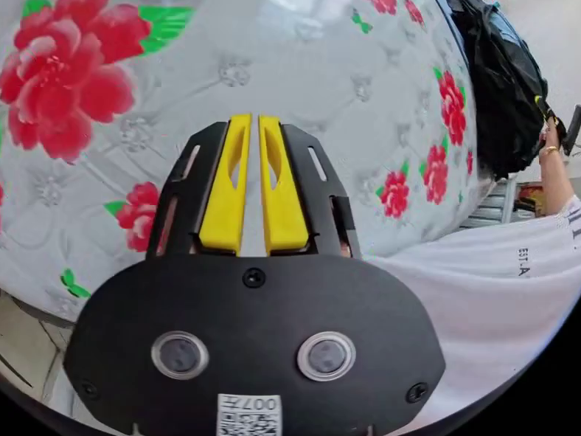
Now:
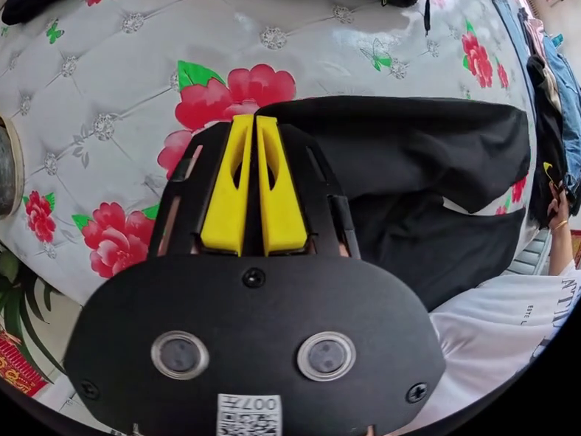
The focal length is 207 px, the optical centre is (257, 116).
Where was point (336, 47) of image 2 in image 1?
out of view
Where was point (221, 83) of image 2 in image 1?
[51, 10]
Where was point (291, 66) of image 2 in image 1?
out of view
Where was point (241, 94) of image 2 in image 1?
[63, 15]
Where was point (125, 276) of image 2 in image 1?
on the gripper
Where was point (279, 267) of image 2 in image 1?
on the gripper
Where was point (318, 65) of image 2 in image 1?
out of view
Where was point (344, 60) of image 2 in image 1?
out of view
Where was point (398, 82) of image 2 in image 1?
out of view
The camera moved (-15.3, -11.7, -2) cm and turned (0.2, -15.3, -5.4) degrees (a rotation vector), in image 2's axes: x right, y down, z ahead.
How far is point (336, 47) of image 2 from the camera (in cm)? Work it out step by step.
Match in image 1: out of view, so can't triangulate
Estimated depth ≈ 26.5 cm
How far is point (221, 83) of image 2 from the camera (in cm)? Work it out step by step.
Match in image 1: (51, 10)
Lens distortion: too large to triangulate
Estimated depth ≈ 24.3 cm
